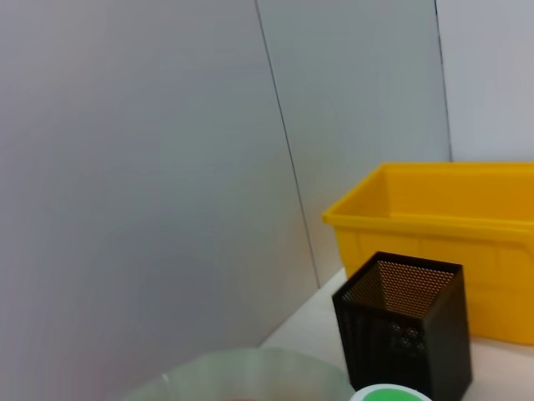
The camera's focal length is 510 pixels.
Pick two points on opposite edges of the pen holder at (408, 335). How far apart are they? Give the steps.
True span: about 9.5 cm
Opposite edges: (340, 331), (467, 323)
Apparent span = sqrt((467 - 340)^2 + (331 - 323)^2) = 127 px
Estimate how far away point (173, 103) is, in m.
0.416
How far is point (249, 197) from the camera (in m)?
0.492
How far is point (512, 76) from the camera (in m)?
0.753
